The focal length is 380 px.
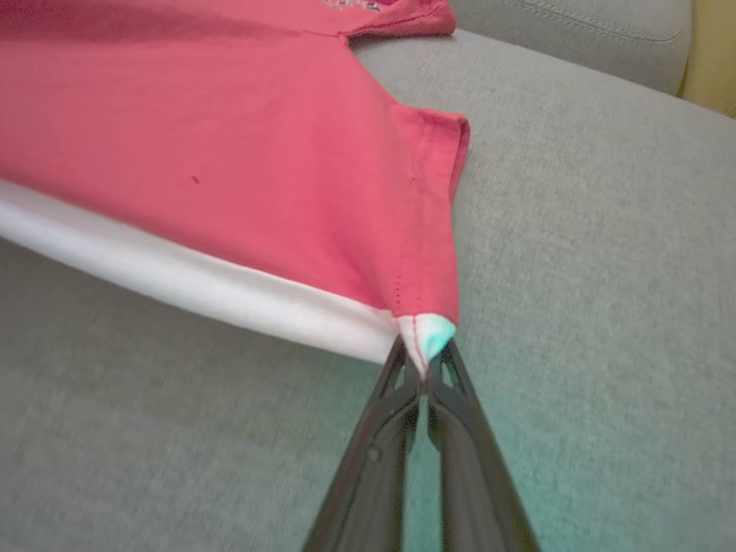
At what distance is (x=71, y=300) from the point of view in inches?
6.62

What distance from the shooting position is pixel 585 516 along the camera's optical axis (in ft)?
0.378

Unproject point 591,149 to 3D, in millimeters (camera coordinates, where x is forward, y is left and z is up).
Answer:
(212, -130, 75)

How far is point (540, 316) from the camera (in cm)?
15.5

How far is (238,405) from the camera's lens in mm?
142

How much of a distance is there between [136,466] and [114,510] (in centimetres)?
1.5

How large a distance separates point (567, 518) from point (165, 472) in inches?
5.47

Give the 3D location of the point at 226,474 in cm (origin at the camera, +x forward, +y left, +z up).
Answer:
(13.0, 4.8, -6.8)

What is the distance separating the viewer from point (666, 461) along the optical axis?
12.3 centimetres

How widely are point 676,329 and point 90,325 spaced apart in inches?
9.75

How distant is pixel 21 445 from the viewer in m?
0.140

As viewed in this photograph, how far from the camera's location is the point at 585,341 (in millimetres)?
148

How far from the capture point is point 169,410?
0.143 metres

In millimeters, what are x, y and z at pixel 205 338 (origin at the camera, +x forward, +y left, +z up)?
(156, 63, -25)

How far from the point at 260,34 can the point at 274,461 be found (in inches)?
8.36

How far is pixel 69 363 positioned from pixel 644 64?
50.6 cm

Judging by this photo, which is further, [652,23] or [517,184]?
[652,23]

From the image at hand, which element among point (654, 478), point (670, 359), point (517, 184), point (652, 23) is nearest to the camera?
point (654, 478)

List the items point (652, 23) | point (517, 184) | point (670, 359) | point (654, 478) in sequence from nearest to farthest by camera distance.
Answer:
1. point (654, 478)
2. point (670, 359)
3. point (517, 184)
4. point (652, 23)

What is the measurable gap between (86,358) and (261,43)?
0.176m

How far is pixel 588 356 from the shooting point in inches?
5.70

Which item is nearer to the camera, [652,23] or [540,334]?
[540,334]
